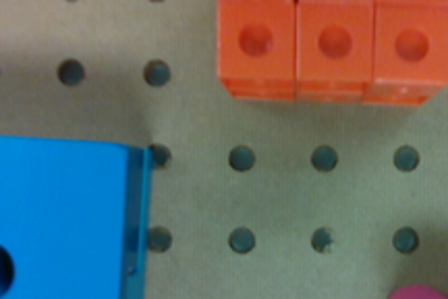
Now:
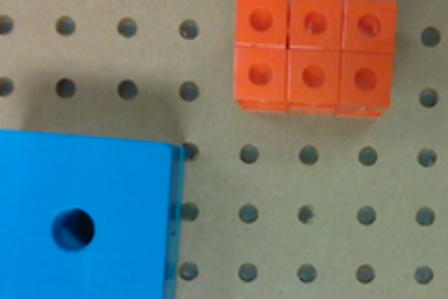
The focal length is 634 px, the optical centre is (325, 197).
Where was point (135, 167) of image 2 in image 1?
[75, 178]
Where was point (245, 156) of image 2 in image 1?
[236, 162]
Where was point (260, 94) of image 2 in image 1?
[256, 69]
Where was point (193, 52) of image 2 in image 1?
[163, 20]
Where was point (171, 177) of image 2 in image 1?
[128, 193]
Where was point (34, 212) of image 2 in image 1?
out of view
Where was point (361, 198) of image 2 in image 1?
[399, 216]
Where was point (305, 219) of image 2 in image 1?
[321, 246]
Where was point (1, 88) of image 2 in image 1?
out of view
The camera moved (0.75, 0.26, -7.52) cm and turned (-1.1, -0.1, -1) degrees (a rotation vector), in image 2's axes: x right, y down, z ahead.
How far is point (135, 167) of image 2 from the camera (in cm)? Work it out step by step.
Same point in image 1: (75, 178)
Lens distortion: small
Corrected for the turn = (75, 178) rotated by (1.1, 0.1, 1) degrees = (77, 161)
Parallax in x = 77 - 135 = -58 px
Pixels from centre = 77 - 325 = -248 px
Depth = (focal length · move right - pixels from centre · move ahead) / parallax = (634 · 0.75 - (-248) · (-7.52)) / (-58) = (475.5 - 1864.96) / (-58) = -1389.46 / (-58) = 24.0 cm
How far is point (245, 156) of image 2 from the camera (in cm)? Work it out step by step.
Same point in image 1: (236, 162)
Lens distortion: small
Corrected for the turn = (236, 162) rotated by (1.1, 0.1, 1) degrees = (238, 148)
Parallax in y = 148 - 156 = -8 px, too small to triangulate
Depth by eye ≈ 27.3 cm
